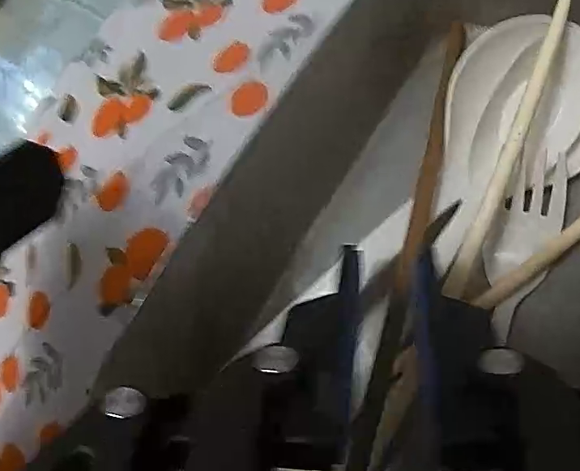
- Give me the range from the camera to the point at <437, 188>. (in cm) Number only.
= 15.0
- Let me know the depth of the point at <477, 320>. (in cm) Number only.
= 9.5
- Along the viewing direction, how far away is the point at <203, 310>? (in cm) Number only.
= 15.7
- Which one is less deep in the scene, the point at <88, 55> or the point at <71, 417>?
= point at <71, 417>
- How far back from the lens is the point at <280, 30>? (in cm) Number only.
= 23.5
